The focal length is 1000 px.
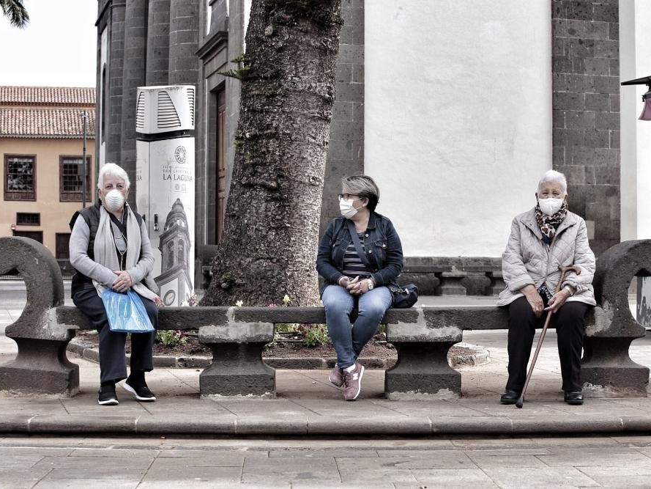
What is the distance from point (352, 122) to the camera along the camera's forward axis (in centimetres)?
1681

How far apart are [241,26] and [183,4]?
5.90 metres

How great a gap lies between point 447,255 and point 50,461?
505 inches

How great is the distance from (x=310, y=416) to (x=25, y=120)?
192ft

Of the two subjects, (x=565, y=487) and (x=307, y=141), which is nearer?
(x=565, y=487)

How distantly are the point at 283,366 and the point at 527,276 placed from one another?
276 cm

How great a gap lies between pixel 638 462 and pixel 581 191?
13.1 metres

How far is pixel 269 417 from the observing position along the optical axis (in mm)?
6134

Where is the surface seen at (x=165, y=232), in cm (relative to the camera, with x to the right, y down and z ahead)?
(-186, -14, 1168)

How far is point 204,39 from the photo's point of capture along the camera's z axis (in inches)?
858

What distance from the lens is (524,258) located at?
703 cm

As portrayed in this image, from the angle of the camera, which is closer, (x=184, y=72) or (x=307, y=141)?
(x=307, y=141)

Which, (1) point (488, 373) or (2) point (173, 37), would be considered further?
(2) point (173, 37)

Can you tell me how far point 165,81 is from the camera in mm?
26086

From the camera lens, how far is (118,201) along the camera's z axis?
6862 mm

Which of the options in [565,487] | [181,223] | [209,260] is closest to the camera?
[565,487]

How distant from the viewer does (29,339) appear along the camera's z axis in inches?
274

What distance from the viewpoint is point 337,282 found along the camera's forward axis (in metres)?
7.00

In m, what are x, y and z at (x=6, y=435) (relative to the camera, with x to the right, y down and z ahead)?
(-1.87, 1.12, 5.90)

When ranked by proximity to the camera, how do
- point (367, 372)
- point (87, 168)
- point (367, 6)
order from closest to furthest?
point (367, 372) < point (367, 6) < point (87, 168)

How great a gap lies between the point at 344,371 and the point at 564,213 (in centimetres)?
190

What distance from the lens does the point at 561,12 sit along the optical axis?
17792 millimetres

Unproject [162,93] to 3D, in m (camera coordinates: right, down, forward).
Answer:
(-1.94, -1.79, 11.93)
